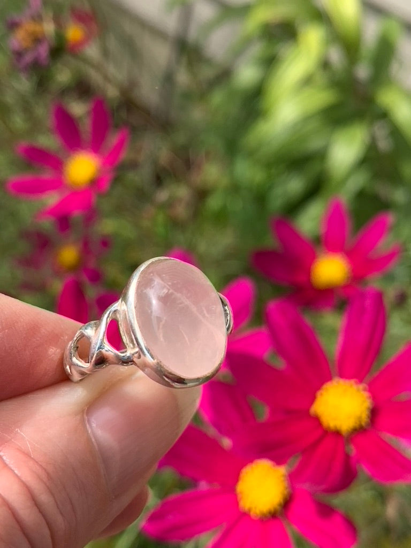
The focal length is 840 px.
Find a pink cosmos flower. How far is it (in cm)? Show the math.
Position in the image: (326, 259)
Endpoints: (260, 271), (397, 245)
Span in the image = √((397 − 260)² + (271 − 245)²) = 139 px
Actual span ≈ 6.2 cm
Depth = focal length × actual span ÷ span in the image = 840 × 6.2 ÷ 139 = 37.5 cm
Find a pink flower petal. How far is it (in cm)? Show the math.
Position in the image: (361, 335)
Endpoints: (350, 378), (372, 288)
Span in the image = √((372 − 350)² + (378 − 288)²) = 93 px
Actual span ≈ 3.1 cm
Depth = focal length × actual span ÷ span in the image = 840 × 3.1 ÷ 93 = 28.0 cm
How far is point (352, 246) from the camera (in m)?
0.38
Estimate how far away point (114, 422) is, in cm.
24.1
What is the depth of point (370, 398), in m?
0.28
